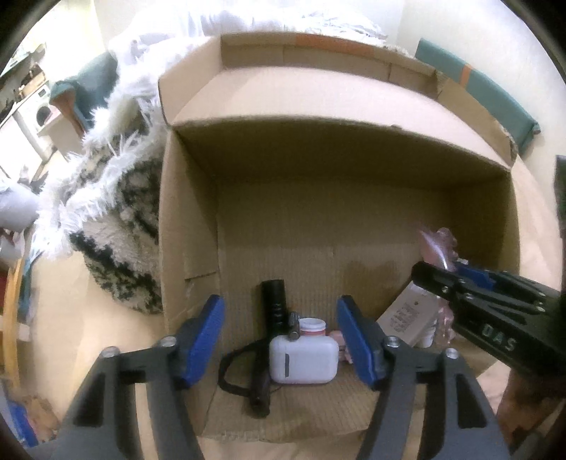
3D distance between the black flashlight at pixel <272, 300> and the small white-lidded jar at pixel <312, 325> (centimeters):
4
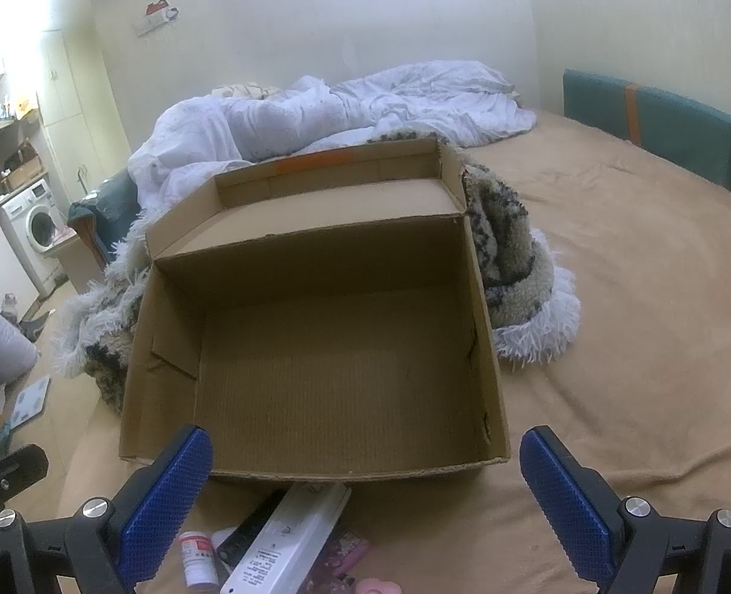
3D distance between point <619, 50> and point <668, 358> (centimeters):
135
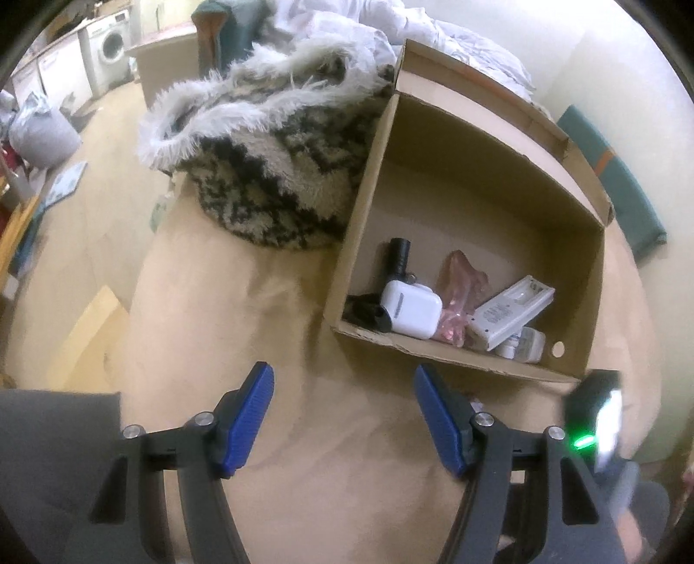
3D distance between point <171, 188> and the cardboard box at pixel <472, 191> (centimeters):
101
